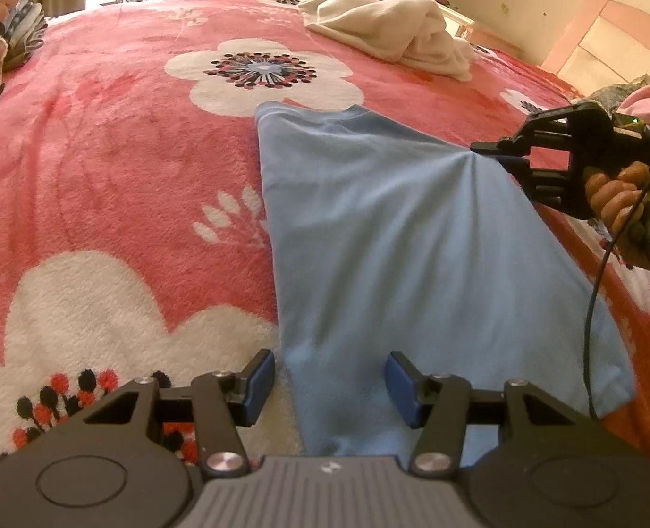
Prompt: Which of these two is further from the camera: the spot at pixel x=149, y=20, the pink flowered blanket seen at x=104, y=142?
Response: spot at pixel x=149, y=20

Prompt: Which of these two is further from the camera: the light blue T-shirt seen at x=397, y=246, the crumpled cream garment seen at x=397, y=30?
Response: crumpled cream garment

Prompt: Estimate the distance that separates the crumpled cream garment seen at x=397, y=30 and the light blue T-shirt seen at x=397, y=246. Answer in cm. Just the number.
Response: 47.8

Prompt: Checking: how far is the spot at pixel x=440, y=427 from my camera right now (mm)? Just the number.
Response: 69

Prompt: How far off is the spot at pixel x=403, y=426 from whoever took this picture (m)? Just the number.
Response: 0.139

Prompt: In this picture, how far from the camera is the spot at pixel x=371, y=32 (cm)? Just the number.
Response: 49.8

